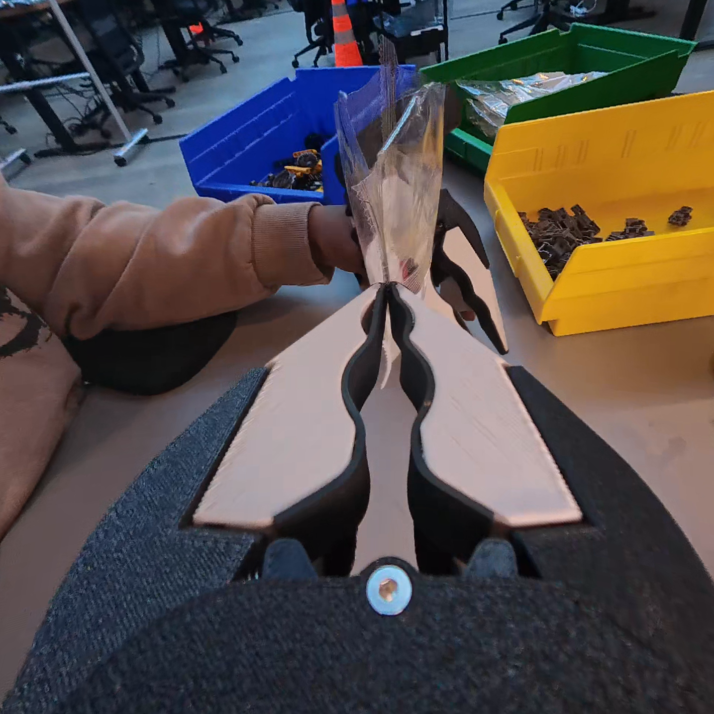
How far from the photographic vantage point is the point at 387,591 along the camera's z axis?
0.181 ft

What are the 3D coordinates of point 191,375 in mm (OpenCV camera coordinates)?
(-145, 13, 386)

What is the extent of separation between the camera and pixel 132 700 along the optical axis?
4.8 centimetres

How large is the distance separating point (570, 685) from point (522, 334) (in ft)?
1.058

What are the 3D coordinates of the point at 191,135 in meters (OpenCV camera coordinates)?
(-0.205, -0.285, 0.517)

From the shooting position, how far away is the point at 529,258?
0.321 m

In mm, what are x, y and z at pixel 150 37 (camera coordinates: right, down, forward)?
(-2369, -3776, 4732)

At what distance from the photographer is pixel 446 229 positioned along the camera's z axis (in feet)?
0.972

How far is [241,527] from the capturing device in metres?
0.067

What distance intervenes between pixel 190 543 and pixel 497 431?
55 mm

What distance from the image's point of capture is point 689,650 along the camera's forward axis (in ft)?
0.159

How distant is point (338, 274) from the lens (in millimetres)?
443

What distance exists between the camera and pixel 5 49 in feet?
8.805

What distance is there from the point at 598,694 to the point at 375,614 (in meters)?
0.025

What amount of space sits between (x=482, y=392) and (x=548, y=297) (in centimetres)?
23.0

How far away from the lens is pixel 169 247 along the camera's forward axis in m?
0.366
